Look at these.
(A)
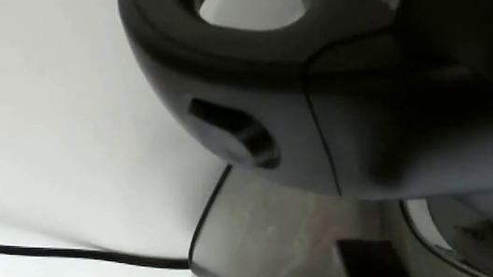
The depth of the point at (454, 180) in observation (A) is 6 in.
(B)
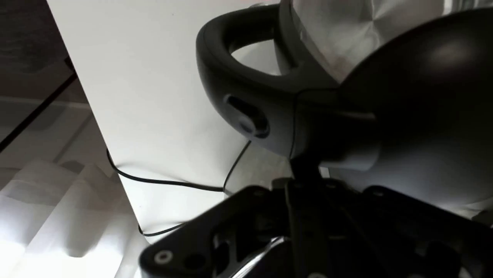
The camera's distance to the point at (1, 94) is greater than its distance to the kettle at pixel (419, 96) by 60 in.
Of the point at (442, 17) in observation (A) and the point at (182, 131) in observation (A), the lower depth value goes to the point at (442, 17) in observation (A).
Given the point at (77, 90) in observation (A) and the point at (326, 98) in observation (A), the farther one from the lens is the point at (77, 90) in observation (A).
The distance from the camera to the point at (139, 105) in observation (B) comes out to 16 in.
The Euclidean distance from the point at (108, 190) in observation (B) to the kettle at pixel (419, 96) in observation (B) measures 38 in.
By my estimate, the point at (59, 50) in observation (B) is 35 in from the camera.
